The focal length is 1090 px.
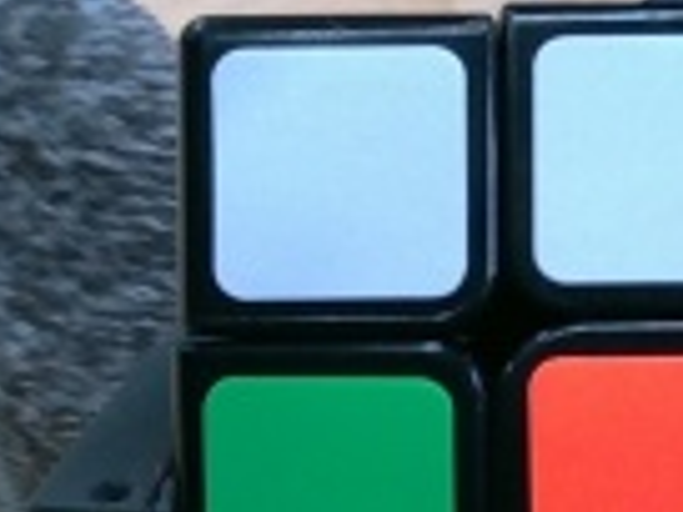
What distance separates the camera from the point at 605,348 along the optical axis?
0.200 feet

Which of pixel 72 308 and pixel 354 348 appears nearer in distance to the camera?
pixel 354 348

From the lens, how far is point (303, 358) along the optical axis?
0.212 feet

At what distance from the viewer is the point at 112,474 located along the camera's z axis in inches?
2.86

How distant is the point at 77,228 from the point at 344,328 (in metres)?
0.113

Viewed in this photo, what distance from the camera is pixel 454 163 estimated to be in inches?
2.52

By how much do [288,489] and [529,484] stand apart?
14mm

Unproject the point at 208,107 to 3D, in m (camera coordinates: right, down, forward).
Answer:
(-0.008, -0.009, 0.068)

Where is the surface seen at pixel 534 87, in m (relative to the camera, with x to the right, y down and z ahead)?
(0.011, -0.010, 0.064)

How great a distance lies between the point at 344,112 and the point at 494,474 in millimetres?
23

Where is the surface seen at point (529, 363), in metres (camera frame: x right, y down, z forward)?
(0.011, 0.006, 0.062)

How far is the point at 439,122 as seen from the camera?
0.211 feet

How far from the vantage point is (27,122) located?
0.166m

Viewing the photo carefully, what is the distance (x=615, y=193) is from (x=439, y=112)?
0.037 ft

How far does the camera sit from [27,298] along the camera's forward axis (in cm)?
17.0

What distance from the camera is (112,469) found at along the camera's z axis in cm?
7.3

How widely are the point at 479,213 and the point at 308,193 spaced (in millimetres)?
10

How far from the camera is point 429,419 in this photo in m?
0.063
